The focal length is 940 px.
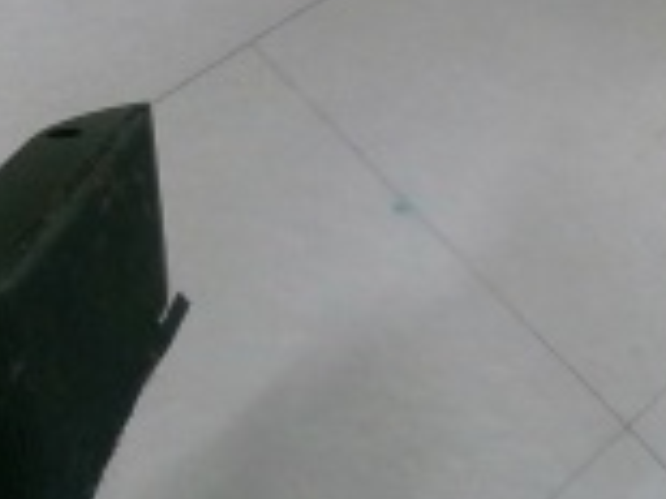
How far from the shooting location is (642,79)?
0.17 metres

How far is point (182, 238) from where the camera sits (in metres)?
0.15

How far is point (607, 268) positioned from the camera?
14.9 cm

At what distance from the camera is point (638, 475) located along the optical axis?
0.13 m

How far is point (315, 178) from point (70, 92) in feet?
0.15

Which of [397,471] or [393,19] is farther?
[393,19]

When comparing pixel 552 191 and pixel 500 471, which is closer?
pixel 500 471

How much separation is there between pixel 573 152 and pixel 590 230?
1.5 cm

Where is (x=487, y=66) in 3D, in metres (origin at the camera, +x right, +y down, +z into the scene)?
(0.028, -0.033, 0.168)

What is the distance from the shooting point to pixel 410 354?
0.466 ft

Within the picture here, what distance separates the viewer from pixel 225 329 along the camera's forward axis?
144 millimetres

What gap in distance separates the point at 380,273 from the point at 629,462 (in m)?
0.05

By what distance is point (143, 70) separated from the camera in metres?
0.17

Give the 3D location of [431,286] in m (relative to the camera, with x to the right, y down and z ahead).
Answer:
(0.016, 0.006, 0.147)

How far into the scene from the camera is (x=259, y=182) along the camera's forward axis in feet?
0.51

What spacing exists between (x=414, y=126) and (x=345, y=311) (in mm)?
37

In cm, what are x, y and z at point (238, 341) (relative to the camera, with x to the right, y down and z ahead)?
(-1.4, 1.4, 14.3)

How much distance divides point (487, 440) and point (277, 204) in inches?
2.01

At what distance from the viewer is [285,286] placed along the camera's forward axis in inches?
5.80

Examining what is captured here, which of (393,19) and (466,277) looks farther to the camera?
(393,19)

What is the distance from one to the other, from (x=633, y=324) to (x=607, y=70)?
5.0 centimetres
